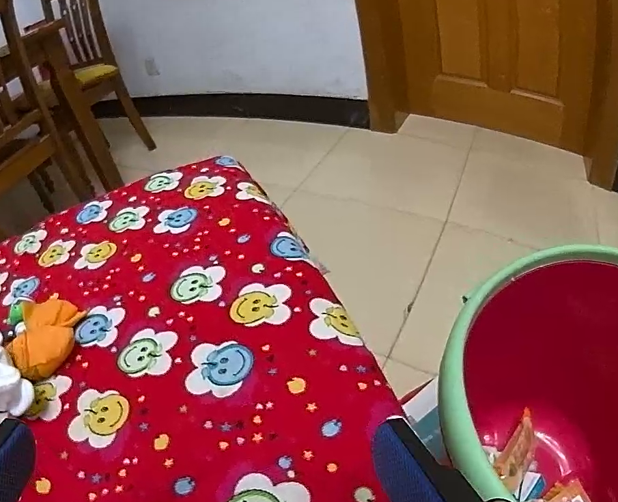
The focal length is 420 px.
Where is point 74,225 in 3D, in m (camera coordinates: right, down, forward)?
(-0.220, -0.029, 0.359)

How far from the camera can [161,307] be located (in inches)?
10.23

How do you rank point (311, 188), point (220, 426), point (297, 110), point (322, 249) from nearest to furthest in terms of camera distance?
point (220, 426), point (322, 249), point (311, 188), point (297, 110)

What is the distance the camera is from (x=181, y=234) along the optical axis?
321 millimetres

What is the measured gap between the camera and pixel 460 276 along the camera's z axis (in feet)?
3.38

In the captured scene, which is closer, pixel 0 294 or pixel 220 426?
pixel 220 426

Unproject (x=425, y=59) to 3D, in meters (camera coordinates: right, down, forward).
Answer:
(0.501, -0.767, 1.546)

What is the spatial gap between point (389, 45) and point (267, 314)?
151.0cm

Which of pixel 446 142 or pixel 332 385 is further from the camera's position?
pixel 446 142

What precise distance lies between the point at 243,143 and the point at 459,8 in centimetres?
105.3

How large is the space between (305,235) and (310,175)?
1.069ft

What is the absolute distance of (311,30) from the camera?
4.883ft

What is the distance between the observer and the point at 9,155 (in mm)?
1034

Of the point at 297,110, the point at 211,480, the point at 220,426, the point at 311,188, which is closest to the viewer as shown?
the point at 211,480

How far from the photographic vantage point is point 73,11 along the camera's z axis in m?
1.38

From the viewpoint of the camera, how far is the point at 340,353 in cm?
21.9

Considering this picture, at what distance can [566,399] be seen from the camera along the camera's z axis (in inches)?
14.78

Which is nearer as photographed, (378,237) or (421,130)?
(378,237)

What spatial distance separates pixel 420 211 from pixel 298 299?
105.6 cm

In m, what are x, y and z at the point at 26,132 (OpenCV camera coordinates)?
(-0.858, -0.411, 1.085)

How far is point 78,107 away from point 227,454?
1.45 metres

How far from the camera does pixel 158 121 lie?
206.1 centimetres

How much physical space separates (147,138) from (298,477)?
6.124 feet
